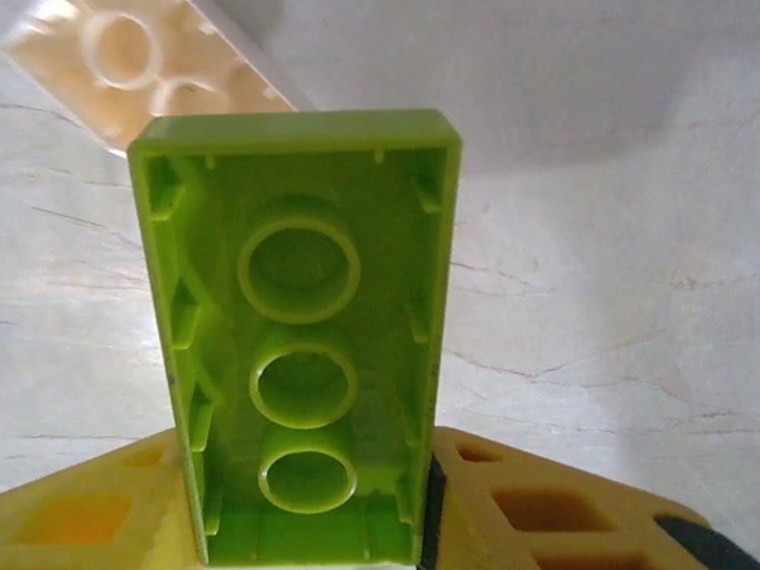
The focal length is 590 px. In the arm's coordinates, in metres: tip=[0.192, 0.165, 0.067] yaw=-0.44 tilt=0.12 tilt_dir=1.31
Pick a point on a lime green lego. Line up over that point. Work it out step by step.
Lime green lego: pixel (302, 341)
Spot straight below the gripper: (311, 459)
Error right in the image ≈ 0.000 m
Error up in the image ≈ 0.029 m
Image right, in the arm's axes = (cos(yaw), sin(yaw)) = (cos(-0.44), sin(-0.44)) = (0.905, -0.426)
Image up, in the arm's axes = (-sin(yaw), cos(yaw)) = (0.426, 0.905)
Move = error right × image right + error up × image up = 0.000 × (0.905, -0.426) + 0.029 × (0.426, 0.905) = (0.012, 0.026) m
Target = tip + move = (0.192, 0.165) + (0.012, 0.026) = (0.204, 0.191) m
Distance to move = √(0.012² + 0.026²) = 0.029 m
Already lined up (within 0.02 m)? 0.029 ≥ 0.02, so no
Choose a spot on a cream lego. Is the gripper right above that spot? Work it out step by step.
Cream lego: pixel (129, 56)
Spot straight below the gripper: (311, 459)
Error right in the image ≈ -0.033 m
Error up in the image ≈ 0.061 m
Image right, in the arm's axes = (cos(yaw), sin(yaw)) = (cos(-0.44), sin(-0.44)) = (0.905, -0.426)
Image up, in the arm's axes = (-sin(yaw), cos(yaw)) = (0.426, 0.905)
Move = error right × image right + error up × image up = -0.033 × (0.905, -0.426) + 0.061 × (0.426, 0.905) = (-0.004, 0.069) m
Target = tip + move = (0.192, 0.165) + (-0.004, 0.069) = (0.188, 0.234) m
Distance to move = √((-0.004)² + 0.069²) = 0.069 m
Lined up (within 0.02 m)? 0.069 ≥ 0.02, so no
